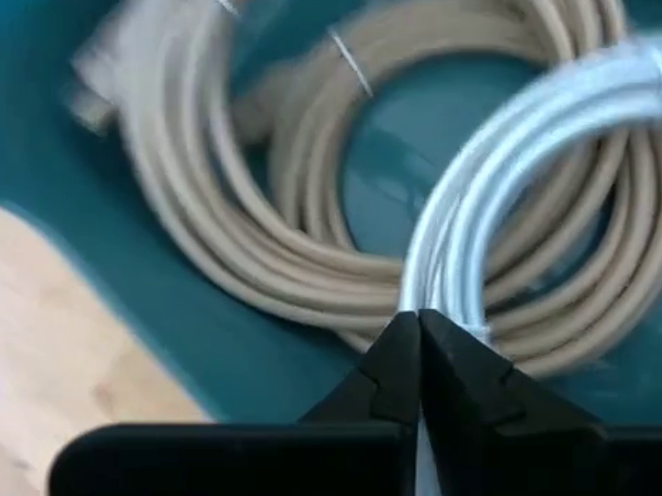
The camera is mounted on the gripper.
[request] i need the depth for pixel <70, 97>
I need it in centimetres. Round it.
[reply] 15
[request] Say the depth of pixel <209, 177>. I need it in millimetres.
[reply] 138
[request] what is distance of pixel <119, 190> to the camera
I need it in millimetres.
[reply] 145
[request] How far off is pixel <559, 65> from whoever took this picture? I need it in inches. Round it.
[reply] 5
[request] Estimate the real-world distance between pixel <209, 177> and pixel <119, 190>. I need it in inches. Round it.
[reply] 1
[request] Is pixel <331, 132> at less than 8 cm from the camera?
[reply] no
